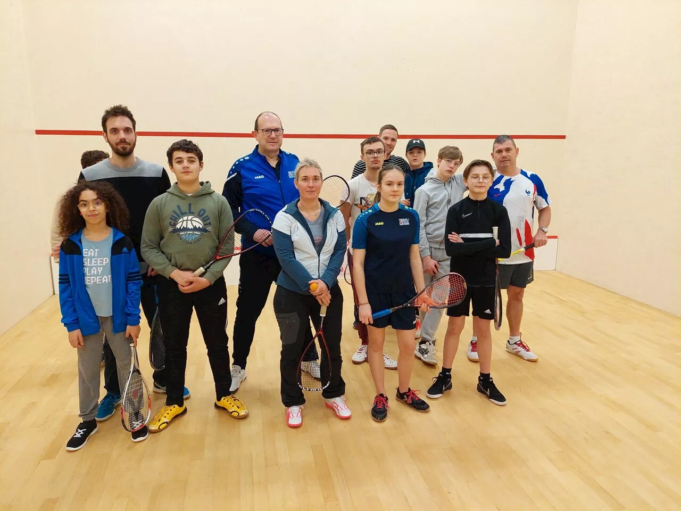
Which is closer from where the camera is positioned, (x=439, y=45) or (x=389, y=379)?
(x=389, y=379)

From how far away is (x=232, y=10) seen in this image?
4.28m

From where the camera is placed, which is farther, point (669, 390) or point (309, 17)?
point (309, 17)

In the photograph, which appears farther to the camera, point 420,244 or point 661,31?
point 661,31

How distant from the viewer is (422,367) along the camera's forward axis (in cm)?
283

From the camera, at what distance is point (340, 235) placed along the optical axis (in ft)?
6.89

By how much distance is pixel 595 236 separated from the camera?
4.67 meters

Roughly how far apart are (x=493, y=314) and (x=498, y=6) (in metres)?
3.88

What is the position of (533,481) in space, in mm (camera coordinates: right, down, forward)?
(763, 894, 1780)

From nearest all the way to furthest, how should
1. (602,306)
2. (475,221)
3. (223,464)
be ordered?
1. (223,464)
2. (475,221)
3. (602,306)

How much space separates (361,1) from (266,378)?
376 centimetres

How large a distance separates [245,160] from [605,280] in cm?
393

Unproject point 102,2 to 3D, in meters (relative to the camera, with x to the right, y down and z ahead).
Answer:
(-2.16, -2.30, 4.10)

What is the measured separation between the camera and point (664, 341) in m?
3.21

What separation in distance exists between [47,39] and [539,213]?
4.44 meters

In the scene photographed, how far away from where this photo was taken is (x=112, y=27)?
4145 millimetres

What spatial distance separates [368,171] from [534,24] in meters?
3.46

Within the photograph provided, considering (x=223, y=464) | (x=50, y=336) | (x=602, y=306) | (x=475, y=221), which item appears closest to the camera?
(x=223, y=464)

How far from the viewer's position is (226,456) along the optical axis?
1.94m

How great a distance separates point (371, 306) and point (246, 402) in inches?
34.8

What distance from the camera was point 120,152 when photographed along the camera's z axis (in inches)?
82.7

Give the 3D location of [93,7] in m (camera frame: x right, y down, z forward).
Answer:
(-2.24, -2.25, 4.09)

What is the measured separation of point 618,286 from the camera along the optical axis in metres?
4.38
